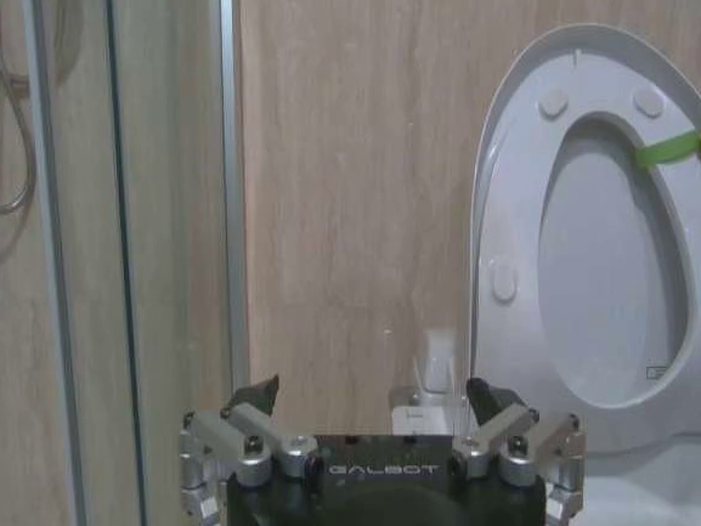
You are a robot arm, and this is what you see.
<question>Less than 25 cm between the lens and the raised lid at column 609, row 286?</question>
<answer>no</answer>
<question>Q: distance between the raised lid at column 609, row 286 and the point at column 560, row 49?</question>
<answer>27.5 cm</answer>
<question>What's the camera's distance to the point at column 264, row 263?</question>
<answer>82.3 cm</answer>
